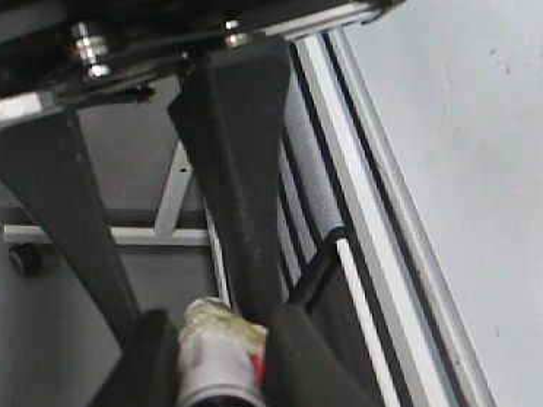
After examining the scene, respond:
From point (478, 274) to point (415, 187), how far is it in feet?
0.278

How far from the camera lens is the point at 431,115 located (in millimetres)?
463

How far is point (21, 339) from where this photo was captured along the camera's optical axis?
1.208 meters

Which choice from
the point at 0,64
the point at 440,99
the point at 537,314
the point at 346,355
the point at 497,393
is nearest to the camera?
the point at 0,64

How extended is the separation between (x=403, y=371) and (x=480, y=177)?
0.144 meters

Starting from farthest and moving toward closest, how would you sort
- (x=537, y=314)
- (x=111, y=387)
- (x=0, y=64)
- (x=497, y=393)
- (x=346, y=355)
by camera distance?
(x=346, y=355) → (x=497, y=393) → (x=537, y=314) → (x=0, y=64) → (x=111, y=387)

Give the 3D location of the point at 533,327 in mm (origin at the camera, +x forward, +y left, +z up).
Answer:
(373, -130, -62)

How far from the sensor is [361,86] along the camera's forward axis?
1.810 feet

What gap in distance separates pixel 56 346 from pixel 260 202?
113.5cm

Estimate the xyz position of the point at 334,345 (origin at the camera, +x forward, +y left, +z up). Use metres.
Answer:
(0.624, -0.054, -0.121)

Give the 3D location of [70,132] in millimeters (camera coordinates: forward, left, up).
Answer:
(154, 44, 16)

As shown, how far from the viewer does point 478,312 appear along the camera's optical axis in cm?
41.6

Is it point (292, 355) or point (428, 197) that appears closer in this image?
point (292, 355)

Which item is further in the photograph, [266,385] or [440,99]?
[440,99]

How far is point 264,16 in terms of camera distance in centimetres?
17.4

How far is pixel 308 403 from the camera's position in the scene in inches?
3.34

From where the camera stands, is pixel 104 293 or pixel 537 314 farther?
pixel 537 314

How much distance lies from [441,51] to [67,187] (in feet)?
1.141

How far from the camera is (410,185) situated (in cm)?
48.4

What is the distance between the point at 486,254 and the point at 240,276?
263 millimetres

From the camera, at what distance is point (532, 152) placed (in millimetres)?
376

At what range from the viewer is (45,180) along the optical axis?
0.503 feet

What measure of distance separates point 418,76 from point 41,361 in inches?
36.66
